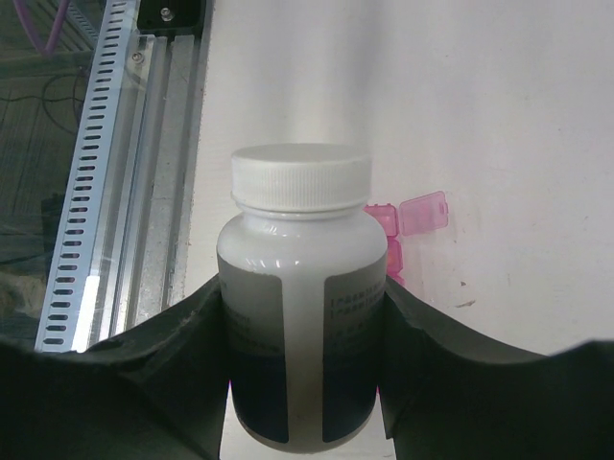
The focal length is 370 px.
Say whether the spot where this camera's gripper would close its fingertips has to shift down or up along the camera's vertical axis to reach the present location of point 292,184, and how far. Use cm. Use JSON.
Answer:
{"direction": "up", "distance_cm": 2.9}

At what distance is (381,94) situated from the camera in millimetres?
351

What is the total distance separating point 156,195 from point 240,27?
197mm

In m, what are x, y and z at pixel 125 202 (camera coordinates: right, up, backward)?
(-0.171, 0.028, -0.345)

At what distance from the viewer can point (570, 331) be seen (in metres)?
0.282

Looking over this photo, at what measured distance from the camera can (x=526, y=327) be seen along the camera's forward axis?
0.286 metres

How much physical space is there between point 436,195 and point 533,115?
137mm

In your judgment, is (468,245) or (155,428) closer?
(155,428)

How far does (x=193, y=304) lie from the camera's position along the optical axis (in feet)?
0.341

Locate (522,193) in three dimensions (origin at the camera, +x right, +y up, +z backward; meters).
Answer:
(0.181, 0.034, -0.314)

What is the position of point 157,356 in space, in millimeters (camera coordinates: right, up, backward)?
(-28, -23, -68)

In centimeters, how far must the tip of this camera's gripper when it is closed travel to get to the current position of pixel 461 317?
19.3

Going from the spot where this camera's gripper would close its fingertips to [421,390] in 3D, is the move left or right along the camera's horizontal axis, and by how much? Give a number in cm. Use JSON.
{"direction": "right", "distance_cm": 2.6}

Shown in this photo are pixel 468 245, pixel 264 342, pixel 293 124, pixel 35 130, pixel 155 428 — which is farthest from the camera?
pixel 35 130

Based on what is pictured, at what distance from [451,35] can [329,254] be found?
0.362 meters

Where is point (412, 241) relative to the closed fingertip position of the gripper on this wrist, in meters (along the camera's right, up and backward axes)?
(0.088, 0.011, -0.162)

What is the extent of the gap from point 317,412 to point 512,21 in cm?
41.3

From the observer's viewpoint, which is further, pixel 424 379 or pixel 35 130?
pixel 35 130

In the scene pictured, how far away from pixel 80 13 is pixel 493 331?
55.0 centimetres

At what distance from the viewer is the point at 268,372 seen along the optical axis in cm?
10.2

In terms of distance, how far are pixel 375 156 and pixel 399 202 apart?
0.048 metres

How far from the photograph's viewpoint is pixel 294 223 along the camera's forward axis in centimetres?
9.2

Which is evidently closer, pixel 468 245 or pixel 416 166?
pixel 468 245

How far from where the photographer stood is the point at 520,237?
304 millimetres

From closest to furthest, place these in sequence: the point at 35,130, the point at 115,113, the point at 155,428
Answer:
the point at 155,428 < the point at 115,113 < the point at 35,130

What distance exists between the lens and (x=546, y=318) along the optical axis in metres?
0.286

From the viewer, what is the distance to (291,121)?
13.81 inches
